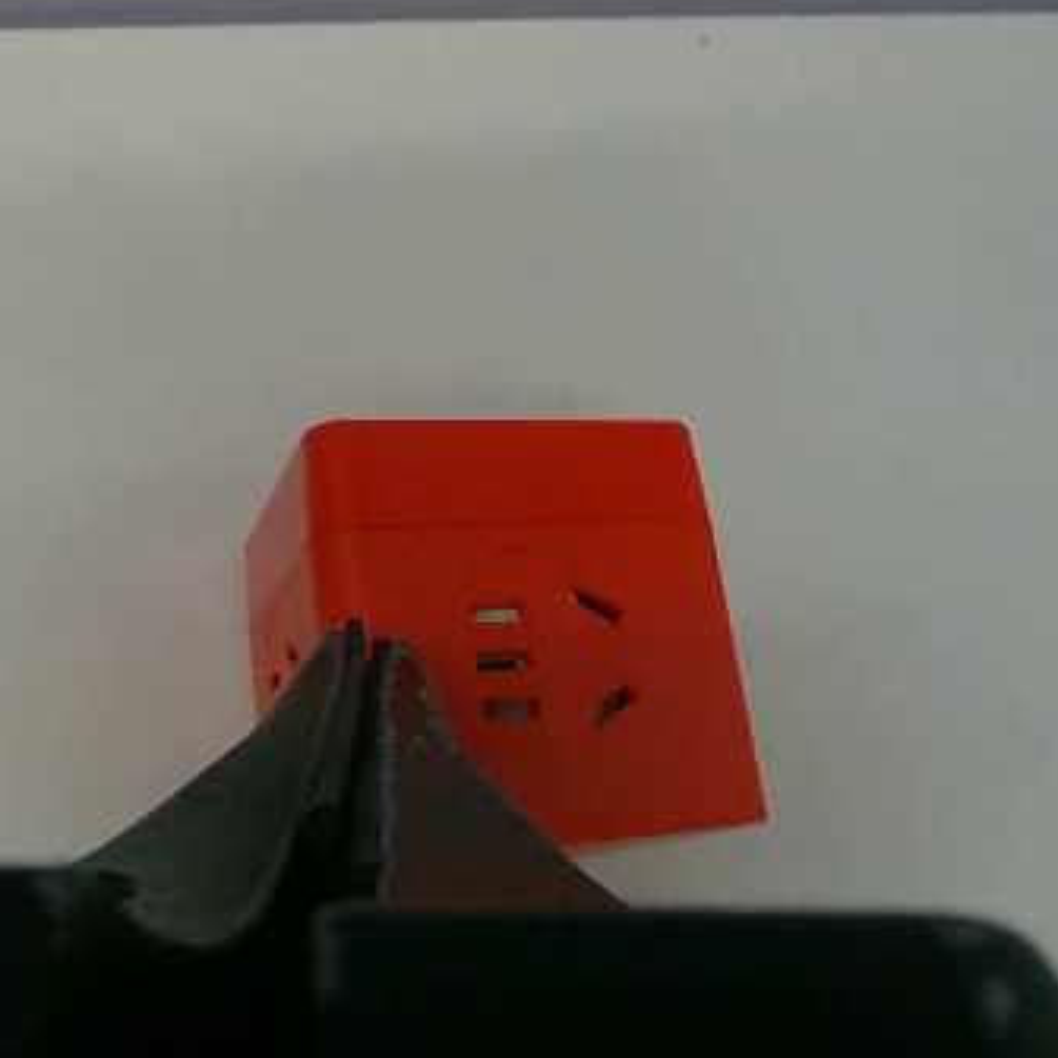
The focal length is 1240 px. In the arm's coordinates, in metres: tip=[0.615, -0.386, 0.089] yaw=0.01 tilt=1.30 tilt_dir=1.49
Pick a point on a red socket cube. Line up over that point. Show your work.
Red socket cube: pixel (506, 655)
Going straight down, the gripper lands at: (269, 764)
Offset right in the picture ≈ 0.020 m
Offset up in the picture ≈ 0.005 m
Picture right, in the arm's axes = (cos(yaw), sin(yaw)) = (cos(0.01), sin(0.01)) = (1.000, 0.010)
Picture up, in the arm's axes = (-sin(yaw), cos(yaw)) = (-0.010, 1.000)
Move = offset right * picture right + offset up * picture up = 0.020 * (1.000, 0.010) + 0.005 * (-0.010, 1.000) = (0.020, 0.005) m
New position = tip + move = (0.615, -0.386) + (0.020, 0.005) = (0.635, -0.381) m
Distance to move = sqrt(0.020^2 + 0.005^2) = 0.021 m
Lined up already (within 0.02 m)? 0.021 >= 0.02, so no
